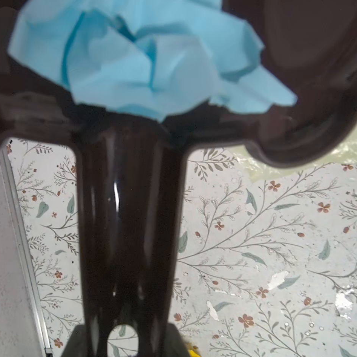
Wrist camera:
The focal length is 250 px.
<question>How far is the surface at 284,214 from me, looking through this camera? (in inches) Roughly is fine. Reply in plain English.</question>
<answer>The surface at 284,214 has a depth from the camera of 15 in.</answer>
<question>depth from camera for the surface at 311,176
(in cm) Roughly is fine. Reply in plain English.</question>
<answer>From where the picture was taken, the surface at 311,176 is about 37 cm away.</answer>
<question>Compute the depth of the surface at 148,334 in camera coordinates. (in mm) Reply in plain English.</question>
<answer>The estimated depth of the surface at 148,334 from the camera is 79 mm.</answer>
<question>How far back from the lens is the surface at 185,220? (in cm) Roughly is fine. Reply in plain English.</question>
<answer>The estimated depth of the surface at 185,220 from the camera is 39 cm.</answer>
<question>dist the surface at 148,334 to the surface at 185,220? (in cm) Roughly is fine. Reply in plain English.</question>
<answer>As the crow flies, the surface at 148,334 to the surface at 185,220 is 31 cm.</answer>
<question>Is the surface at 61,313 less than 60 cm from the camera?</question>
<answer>Yes.</answer>
